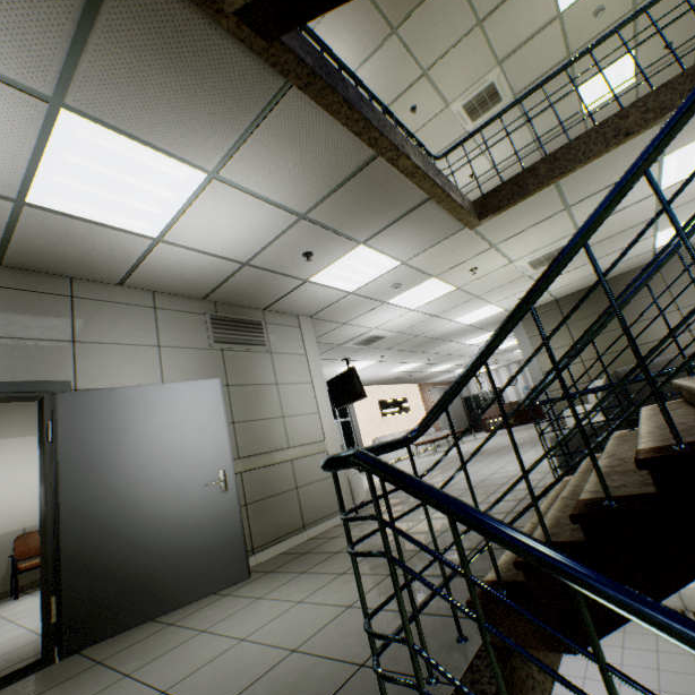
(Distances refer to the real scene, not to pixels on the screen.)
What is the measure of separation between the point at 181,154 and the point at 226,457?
281 centimetres

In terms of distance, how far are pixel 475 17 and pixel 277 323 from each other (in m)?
5.69

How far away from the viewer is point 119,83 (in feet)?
6.84

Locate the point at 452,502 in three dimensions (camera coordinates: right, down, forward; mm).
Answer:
(312, 461, 1088)

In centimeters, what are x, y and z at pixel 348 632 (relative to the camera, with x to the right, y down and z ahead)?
(0, 164, 210)

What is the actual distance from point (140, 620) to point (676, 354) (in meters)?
5.12

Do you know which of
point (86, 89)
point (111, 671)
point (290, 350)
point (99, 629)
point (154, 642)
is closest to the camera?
point (86, 89)

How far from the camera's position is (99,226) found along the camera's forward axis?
3110mm

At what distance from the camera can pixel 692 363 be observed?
3.39 meters

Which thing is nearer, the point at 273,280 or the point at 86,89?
the point at 86,89

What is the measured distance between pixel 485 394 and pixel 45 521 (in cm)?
2140

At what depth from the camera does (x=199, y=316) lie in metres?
4.70

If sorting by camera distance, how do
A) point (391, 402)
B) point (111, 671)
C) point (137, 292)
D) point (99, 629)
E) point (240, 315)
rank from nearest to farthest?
1. point (111, 671)
2. point (99, 629)
3. point (137, 292)
4. point (240, 315)
5. point (391, 402)

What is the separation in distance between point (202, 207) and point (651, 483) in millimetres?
3588

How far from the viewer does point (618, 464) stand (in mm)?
2170

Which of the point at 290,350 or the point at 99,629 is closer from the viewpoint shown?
the point at 99,629

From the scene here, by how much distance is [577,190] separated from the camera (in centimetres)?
449

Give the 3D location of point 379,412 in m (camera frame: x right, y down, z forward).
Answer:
(1.39, 2.82, 15.73)

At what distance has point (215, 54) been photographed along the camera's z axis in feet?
6.79

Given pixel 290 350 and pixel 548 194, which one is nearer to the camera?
pixel 548 194

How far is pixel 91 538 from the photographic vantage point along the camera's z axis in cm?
297

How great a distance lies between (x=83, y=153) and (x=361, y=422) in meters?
13.1

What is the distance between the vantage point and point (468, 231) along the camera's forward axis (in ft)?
15.7
